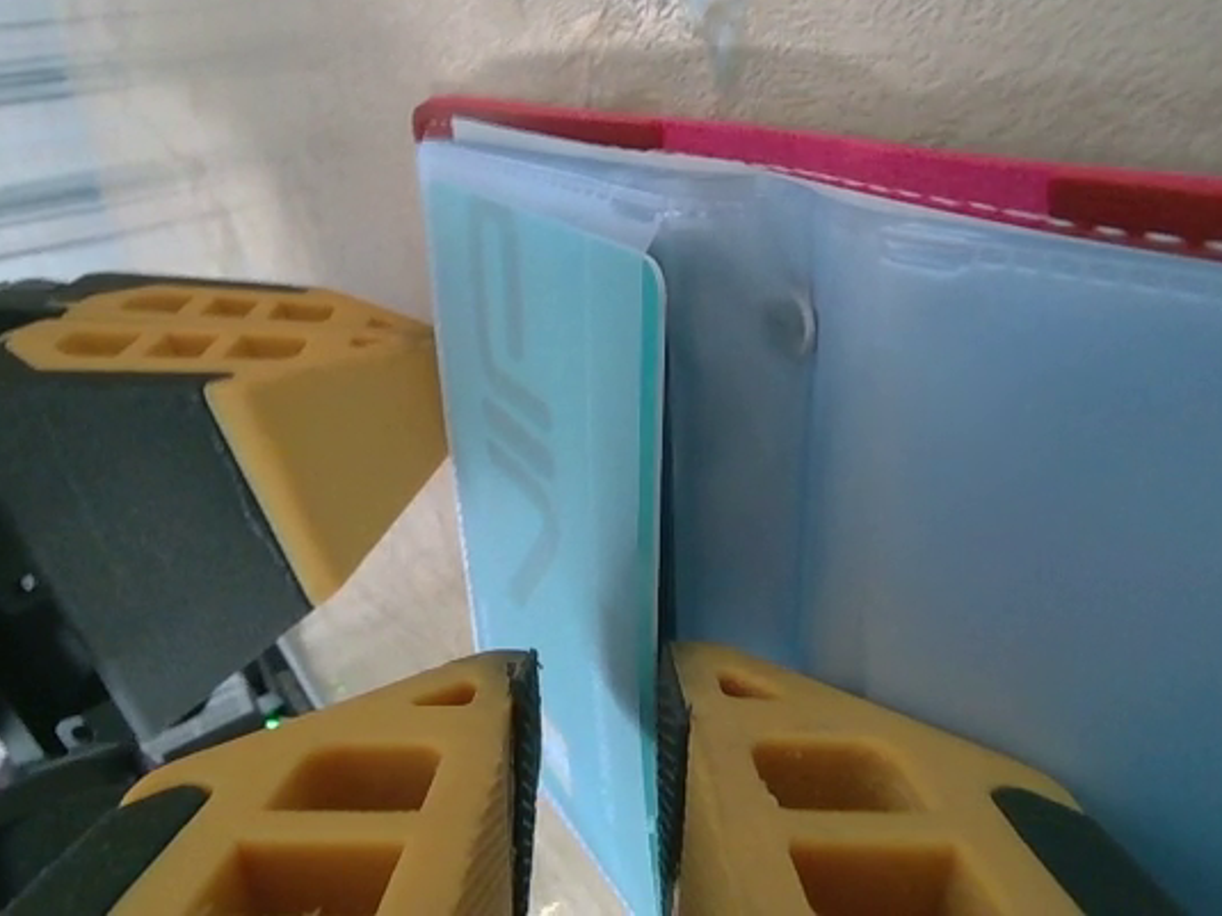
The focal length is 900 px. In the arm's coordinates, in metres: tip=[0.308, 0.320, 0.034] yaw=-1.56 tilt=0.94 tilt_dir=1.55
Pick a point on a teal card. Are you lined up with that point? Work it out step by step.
Teal card: pixel (556, 439)
Going straight down, the gripper lands at: (629, 670)
Gap right in the image ~ -0.016 m
Gap up in the image ~ 0.020 m
Image right, in the arm's axes = (cos(yaw), sin(yaw)) = (cos(-1.56), sin(-1.56)) = (0.011, -1.000)
Image up, in the arm's axes = (-sin(yaw), cos(yaw)) = (1.000, 0.011)
Move = gap right * image right + gap up * image up = -0.016 * (0.011, -1.000) + 0.020 * (1.000, 0.011) = (0.020, 0.016) m
New position = tip + move = (0.308, 0.320) + (0.020, 0.016) = (0.328, 0.336) m
Length of the move = sqrt(0.020**2 + 0.016**2) = 0.026 m
Lined up (within 0.02 m)? 0.026 >= 0.02, so no
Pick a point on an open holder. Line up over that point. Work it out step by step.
Open holder: pixel (1056, 508)
Going straight down, the gripper lands at: (629, 670)
Gap right in the image ~ 0.033 m
Gap up in the image ~ 0.036 m
Image right, in the arm's axes = (cos(yaw), sin(yaw)) = (cos(-1.56), sin(-1.56)) = (0.011, -1.000)
Image up, in the arm's axes = (-sin(yaw), cos(yaw)) = (1.000, 0.011)
Move = gap right * image right + gap up * image up = 0.033 * (0.011, -1.000) + 0.036 * (1.000, 0.011) = (0.036, -0.033) m
New position = tip + move = (0.308, 0.320) + (0.036, -0.033) = (0.344, 0.287) m
Length of the move = sqrt(0.036**2 + (-0.033)**2) = 0.049 m
Lined up before the move (within 0.02 m)? 0.049 >= 0.02, so no
